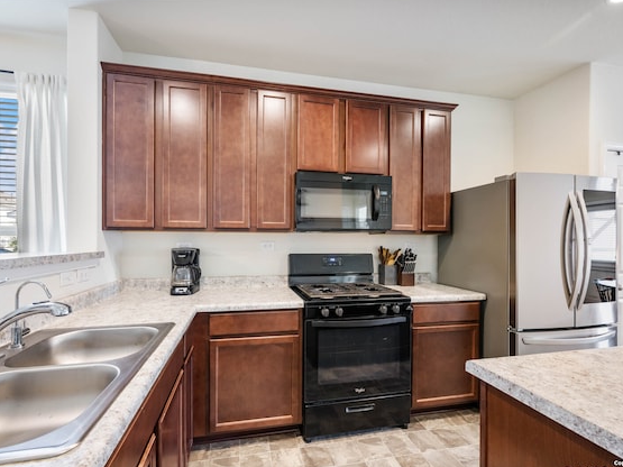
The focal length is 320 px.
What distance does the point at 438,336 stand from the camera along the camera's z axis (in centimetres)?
236

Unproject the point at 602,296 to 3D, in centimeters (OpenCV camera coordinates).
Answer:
(207, 45, 231)

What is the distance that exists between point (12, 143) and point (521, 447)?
11.1ft

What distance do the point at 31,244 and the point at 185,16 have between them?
187cm

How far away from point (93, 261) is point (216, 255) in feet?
2.79

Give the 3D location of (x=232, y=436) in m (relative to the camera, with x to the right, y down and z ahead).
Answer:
(-0.52, 1.33, 2.05)

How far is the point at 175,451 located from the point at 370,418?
1319 millimetres

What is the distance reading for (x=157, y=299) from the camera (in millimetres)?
2050

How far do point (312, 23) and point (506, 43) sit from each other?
4.73 ft

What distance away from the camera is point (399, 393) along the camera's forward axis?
2210mm

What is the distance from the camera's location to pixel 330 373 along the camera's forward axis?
2089mm

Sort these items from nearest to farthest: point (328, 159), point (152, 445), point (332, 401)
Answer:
point (152, 445) < point (332, 401) < point (328, 159)

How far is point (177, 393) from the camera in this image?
1423 mm

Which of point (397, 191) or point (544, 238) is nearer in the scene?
point (544, 238)

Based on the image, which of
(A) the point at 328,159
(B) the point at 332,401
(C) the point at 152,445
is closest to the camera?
(C) the point at 152,445

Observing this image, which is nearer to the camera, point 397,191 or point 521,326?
point 521,326

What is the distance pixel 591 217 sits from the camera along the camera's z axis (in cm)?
226

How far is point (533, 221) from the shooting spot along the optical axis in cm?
219

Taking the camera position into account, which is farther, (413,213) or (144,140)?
(413,213)

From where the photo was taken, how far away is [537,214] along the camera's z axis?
2192 mm

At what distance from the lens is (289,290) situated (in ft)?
8.10

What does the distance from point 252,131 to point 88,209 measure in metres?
1.21

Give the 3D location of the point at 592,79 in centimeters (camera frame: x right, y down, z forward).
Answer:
(231, -127, 268)
